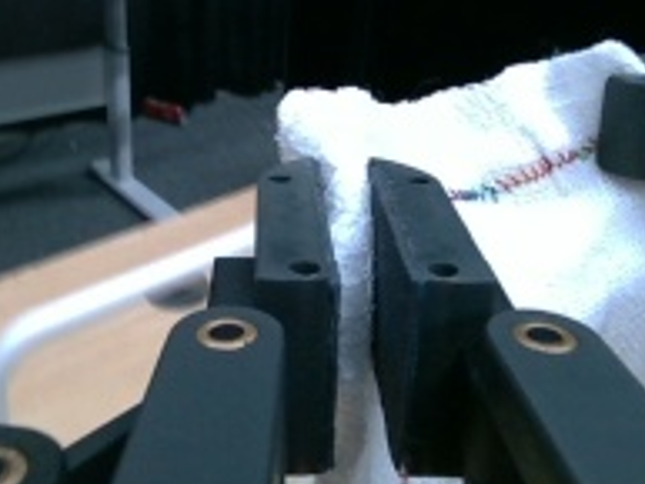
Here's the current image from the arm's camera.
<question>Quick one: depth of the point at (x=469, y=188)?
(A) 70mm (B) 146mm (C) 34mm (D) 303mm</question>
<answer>B</answer>
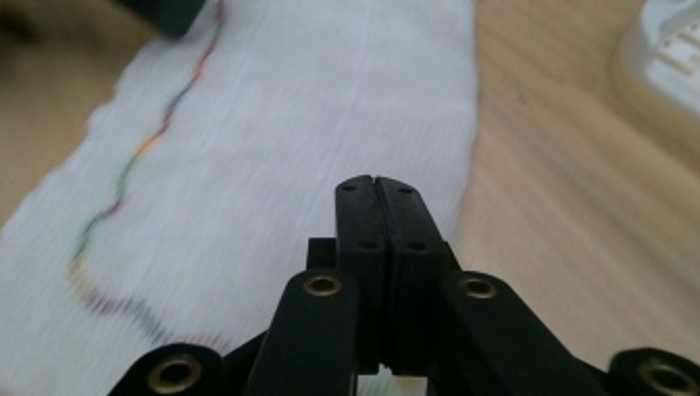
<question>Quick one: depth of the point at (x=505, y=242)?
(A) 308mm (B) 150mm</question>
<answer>B</answer>
